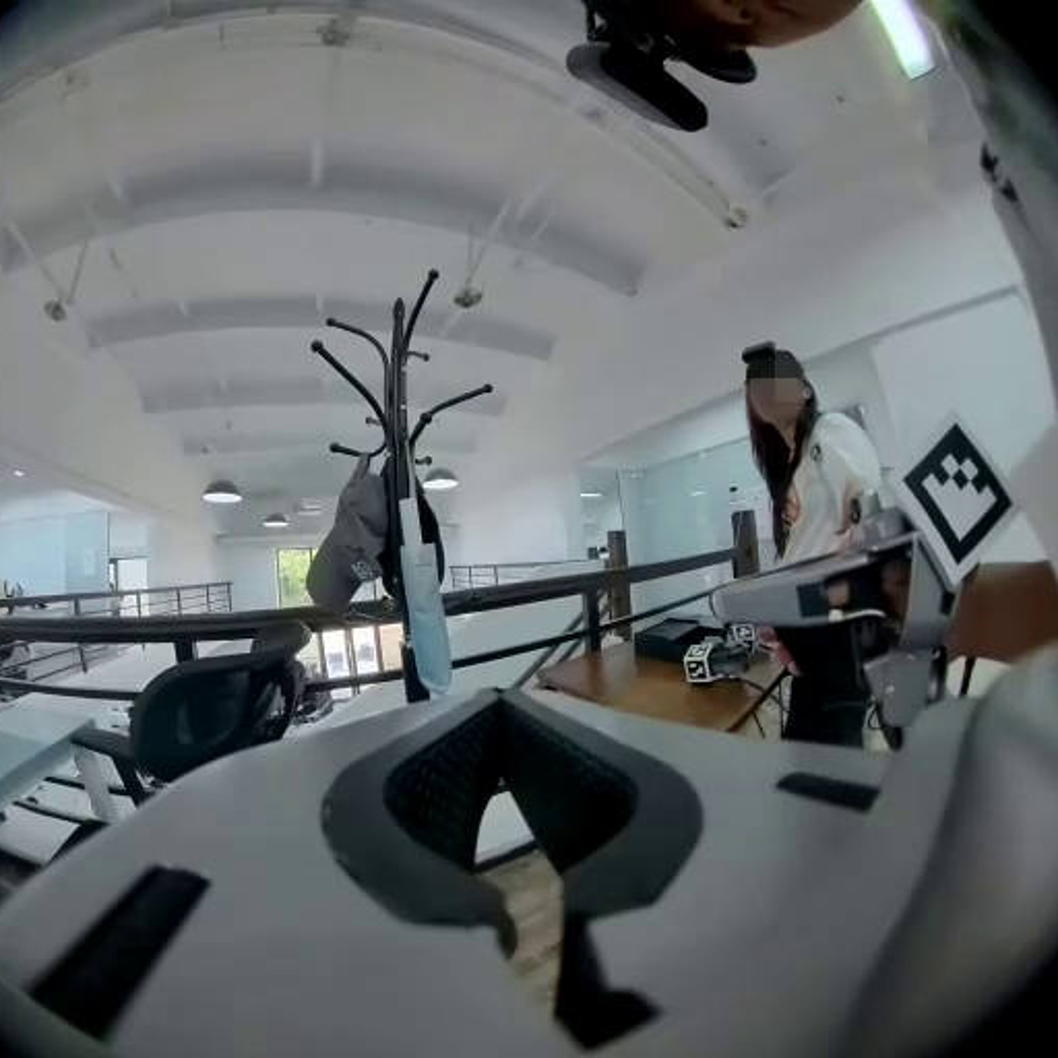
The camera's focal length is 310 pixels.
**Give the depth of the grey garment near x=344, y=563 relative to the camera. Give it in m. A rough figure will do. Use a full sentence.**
The grey garment near x=344, y=563 has a depth from the camera of 0.51m.

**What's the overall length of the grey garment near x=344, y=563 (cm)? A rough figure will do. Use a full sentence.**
Measured along its longest side, the grey garment near x=344, y=563 is about 25cm.

